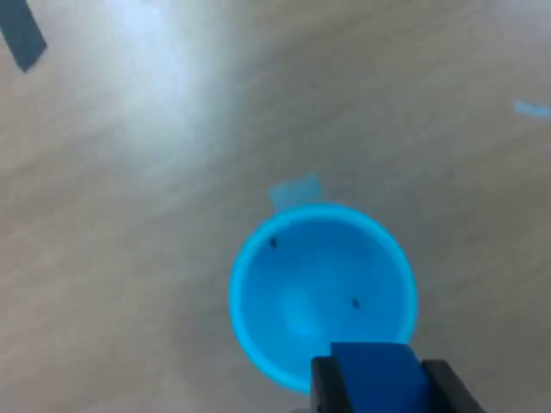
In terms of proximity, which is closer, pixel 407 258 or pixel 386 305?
pixel 386 305

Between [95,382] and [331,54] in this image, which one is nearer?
[331,54]

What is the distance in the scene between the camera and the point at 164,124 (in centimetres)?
34.8

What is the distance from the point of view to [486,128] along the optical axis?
1.124 feet

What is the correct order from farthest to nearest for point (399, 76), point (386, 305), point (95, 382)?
point (95, 382), point (399, 76), point (386, 305)

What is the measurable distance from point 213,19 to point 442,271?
8.78 inches

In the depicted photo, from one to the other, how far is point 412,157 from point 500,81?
72 mm

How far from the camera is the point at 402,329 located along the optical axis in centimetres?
27.9

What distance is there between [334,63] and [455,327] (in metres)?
0.19

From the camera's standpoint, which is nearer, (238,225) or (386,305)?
(386,305)

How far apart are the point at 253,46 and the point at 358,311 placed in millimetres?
185

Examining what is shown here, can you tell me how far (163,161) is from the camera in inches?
13.78

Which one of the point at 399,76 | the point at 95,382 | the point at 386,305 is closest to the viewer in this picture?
the point at 386,305

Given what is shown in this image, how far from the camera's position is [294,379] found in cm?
28.4

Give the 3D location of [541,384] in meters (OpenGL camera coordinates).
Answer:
(0.179, -0.118, -0.356)

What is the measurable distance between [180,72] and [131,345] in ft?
0.61

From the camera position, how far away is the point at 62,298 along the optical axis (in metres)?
0.36

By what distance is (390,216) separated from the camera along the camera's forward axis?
13.75 inches

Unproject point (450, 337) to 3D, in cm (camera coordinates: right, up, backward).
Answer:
(11.8, -8.7, -35.5)

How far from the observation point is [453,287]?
0.35m

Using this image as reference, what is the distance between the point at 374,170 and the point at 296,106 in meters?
0.07

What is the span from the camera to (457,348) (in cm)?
35.5

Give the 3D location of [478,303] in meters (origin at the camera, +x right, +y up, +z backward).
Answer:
(0.135, -0.063, -0.352)
